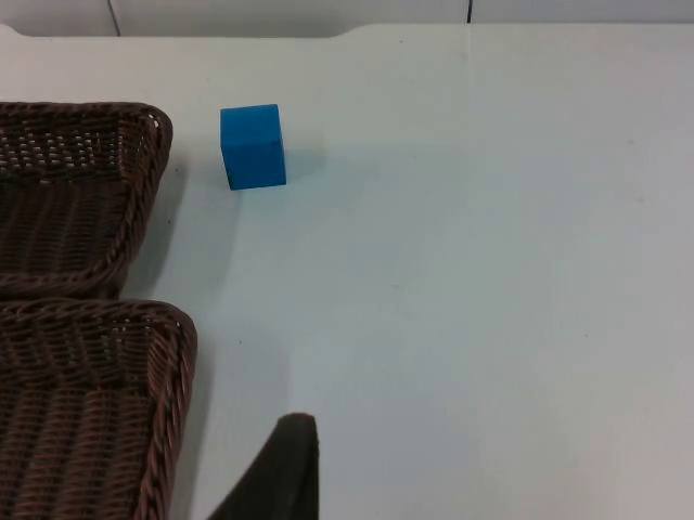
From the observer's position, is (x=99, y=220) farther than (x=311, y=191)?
No

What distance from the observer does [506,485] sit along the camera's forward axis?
1.289 feet

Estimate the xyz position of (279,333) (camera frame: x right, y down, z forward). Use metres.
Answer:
(-0.048, 0.039, 0.472)

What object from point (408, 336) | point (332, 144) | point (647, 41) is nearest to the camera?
point (408, 336)

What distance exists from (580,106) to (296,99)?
0.27m

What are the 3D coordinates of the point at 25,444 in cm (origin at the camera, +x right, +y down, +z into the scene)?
(-19.7, 10.2, 41.0)

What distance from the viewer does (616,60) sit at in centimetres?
67.8

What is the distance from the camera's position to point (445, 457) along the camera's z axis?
0.41 meters

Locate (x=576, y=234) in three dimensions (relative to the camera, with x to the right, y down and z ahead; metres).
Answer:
(0.181, -0.035, 0.523)

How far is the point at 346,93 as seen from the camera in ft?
2.16

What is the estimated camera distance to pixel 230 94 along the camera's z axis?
664mm

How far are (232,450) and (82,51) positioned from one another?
518 mm

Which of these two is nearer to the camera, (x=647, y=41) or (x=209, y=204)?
(x=209, y=204)

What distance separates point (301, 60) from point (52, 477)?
1.578 ft

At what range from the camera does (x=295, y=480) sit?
0.297 feet

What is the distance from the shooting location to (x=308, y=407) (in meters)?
0.43

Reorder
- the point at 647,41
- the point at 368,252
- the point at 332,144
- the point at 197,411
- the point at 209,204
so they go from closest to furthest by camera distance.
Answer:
1. the point at 197,411
2. the point at 368,252
3. the point at 209,204
4. the point at 332,144
5. the point at 647,41

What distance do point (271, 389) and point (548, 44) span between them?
0.49 metres

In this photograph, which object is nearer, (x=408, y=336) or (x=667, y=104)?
(x=408, y=336)

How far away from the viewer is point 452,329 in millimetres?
467

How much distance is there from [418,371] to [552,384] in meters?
0.09

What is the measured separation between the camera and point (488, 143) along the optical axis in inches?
23.60

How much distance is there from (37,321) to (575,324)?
13.98 inches
